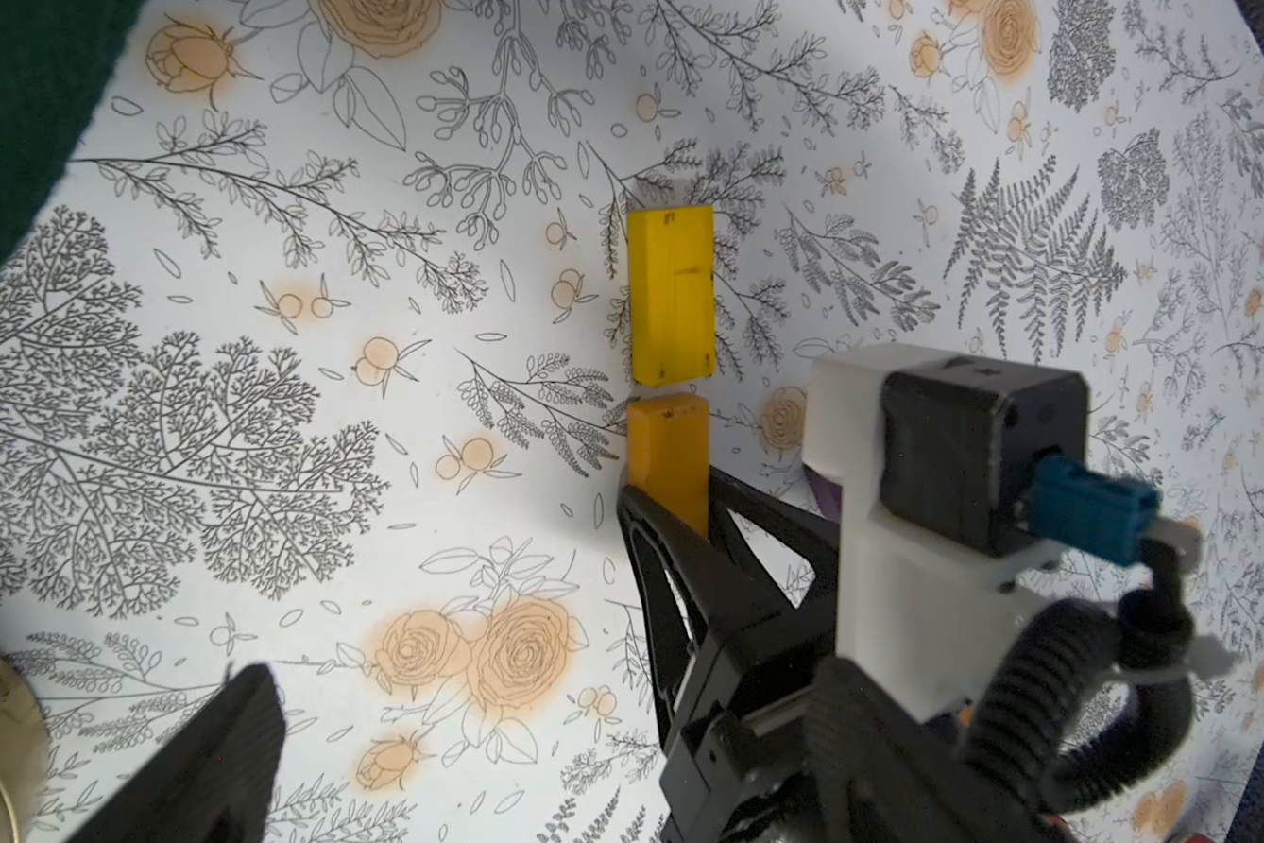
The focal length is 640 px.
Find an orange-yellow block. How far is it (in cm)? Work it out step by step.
Pixel: (669, 454)
Edges: (628, 463), (710, 465)
Span in pixels = √((710 - 628)² + (465 - 463)²) = 82 px
Real span ≈ 3.1 cm
Depth = focal length · real span / span in pixels = 640 · 3.1 / 82 = 24.2 cm
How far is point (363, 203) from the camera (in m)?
0.19
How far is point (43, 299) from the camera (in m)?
0.17
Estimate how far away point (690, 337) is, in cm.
23.3
